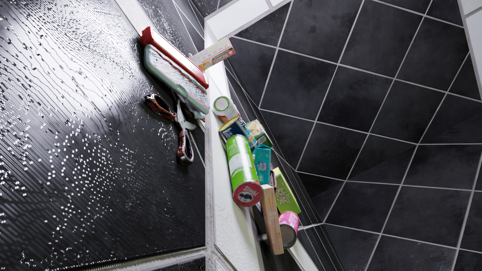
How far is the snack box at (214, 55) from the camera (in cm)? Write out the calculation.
Edges: (195, 64), (231, 44)
Physical size across the view: about 13.2 cm
Size in the image = sqrt((231 - 195)^2 + (64 - 44)^2) = 41 px
Focal length: about 350 px
Distance = focal length * physical size / size in the image = 350 * 13.2 / 41 = 112.7 cm
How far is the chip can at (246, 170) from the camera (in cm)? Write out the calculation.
Edges: (239, 134), (249, 206)
Physical size across the view: about 18.9 cm
Size in the image = sqrt((249 - 239)^2 + (206 - 134)^2) = 73 px
Distance = focal length * physical size / size in the image = 350 * 18.9 / 73 = 90.6 cm
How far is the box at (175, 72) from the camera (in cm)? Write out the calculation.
Edges: (146, 27), (207, 114)
Physical size across the view: about 24.4 cm
Size in the image = sqrt((207 - 146)^2 + (114 - 27)^2) = 106 px
Distance = focal length * physical size / size in the image = 350 * 24.4 / 106 = 80.6 cm
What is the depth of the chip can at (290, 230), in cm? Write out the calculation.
Edges: (285, 211), (291, 246)
Physical size across the view: about 11.0 cm
Size in the image = sqrt((291 - 285)^2 + (246 - 211)^2) = 36 px
Distance = focal length * physical size / size in the image = 350 * 11.0 / 36 = 106.9 cm
